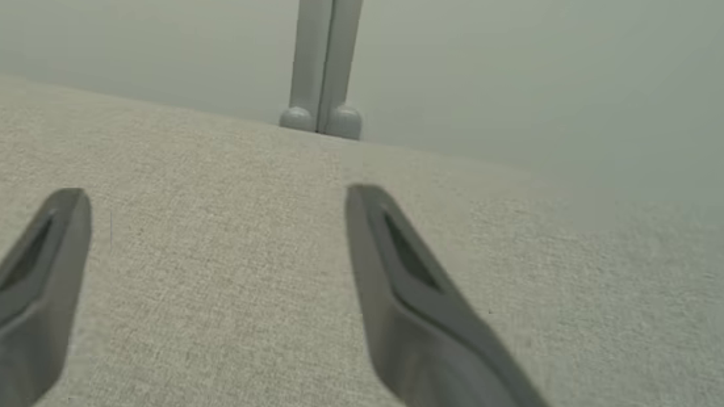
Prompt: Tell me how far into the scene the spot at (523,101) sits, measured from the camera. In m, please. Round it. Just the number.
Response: 0.75

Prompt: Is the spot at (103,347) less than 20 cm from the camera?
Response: Nope

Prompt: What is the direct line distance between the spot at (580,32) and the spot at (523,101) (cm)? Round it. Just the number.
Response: 9

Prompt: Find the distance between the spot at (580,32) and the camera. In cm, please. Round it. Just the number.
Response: 71

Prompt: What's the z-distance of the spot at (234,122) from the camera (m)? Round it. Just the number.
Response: 0.45

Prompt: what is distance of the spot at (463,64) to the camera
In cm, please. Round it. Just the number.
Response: 74

